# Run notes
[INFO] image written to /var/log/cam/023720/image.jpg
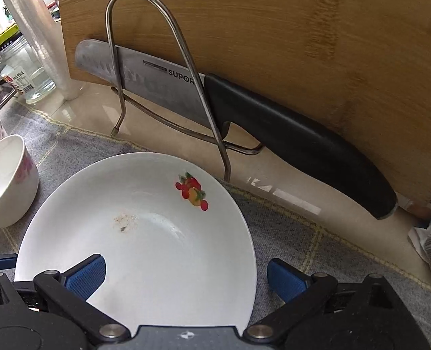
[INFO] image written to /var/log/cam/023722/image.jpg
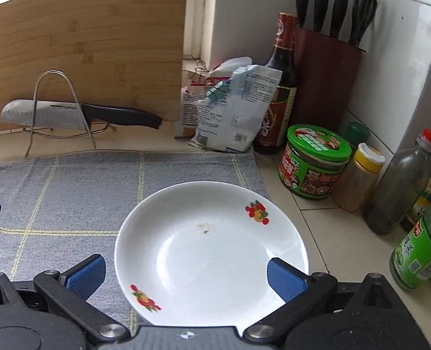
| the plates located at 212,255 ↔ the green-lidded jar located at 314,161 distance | 0.188 metres |
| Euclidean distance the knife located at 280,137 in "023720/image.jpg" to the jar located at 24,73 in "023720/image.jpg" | 0.411 metres |
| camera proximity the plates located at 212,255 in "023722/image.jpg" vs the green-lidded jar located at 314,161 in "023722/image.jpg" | The plates |
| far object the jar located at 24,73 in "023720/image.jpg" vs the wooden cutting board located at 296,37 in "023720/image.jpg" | The jar |
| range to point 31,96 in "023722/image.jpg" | 0.320 metres |
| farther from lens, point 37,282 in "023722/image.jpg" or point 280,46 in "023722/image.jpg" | Point 280,46 in "023722/image.jpg" |
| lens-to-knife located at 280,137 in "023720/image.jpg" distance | 0.131 metres |
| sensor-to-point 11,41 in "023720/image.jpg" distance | 0.259 metres |
